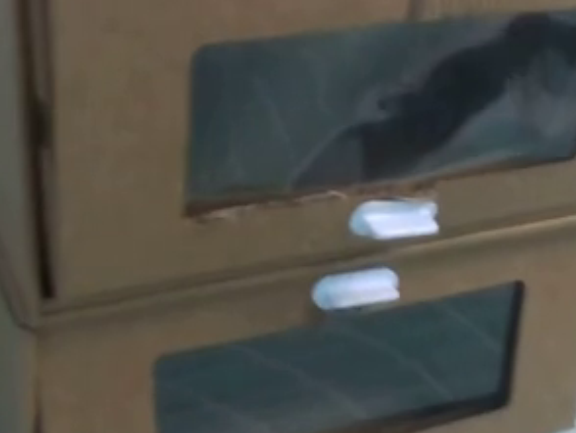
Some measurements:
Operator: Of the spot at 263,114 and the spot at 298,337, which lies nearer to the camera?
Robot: The spot at 263,114
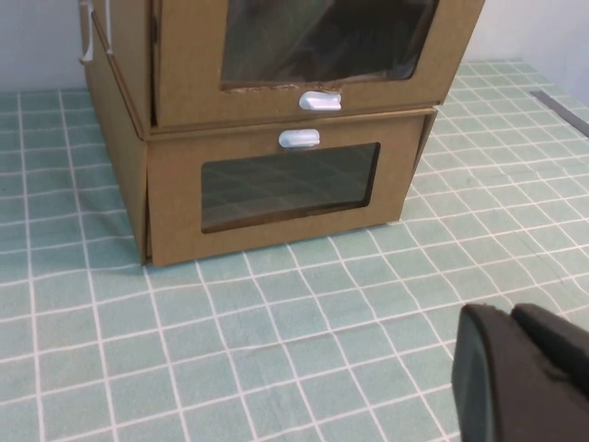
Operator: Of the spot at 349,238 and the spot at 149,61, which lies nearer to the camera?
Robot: The spot at 149,61
